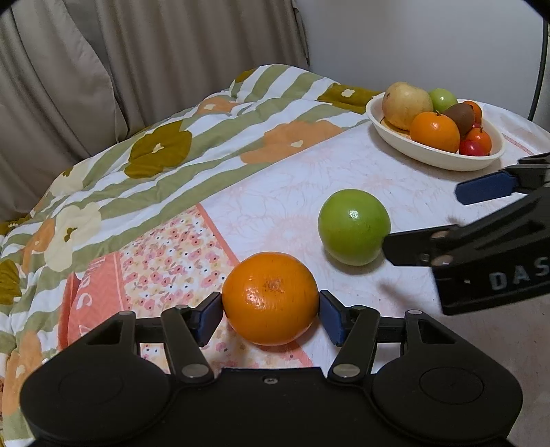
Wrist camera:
Which is farther out, the orange mandarin near (271, 297) or the surface at (333, 254)? Tell me briefly.
=> It would be the surface at (333, 254).
Determine whether the green apple near (354, 227) is positioned at a distance of less than 300 millimeters from the camera. Yes or no?
=> yes
distance from camera to the surface at (153, 64), in mm? Tell me briefly.
=> Around 868 millimeters.
Quick one: depth of the surface at (144, 42), in mm? Tell me briefly.
=> The surface at (144, 42) sits about 773 millimeters away.
What's the camera's distance to the surface at (300, 357), in mm? Tell me briefly.
=> The camera is 149 millimeters from the surface at (300, 357).
quick q: the surface at (416, 177) under 100 millimeters from the cam? Yes or no?
=> no
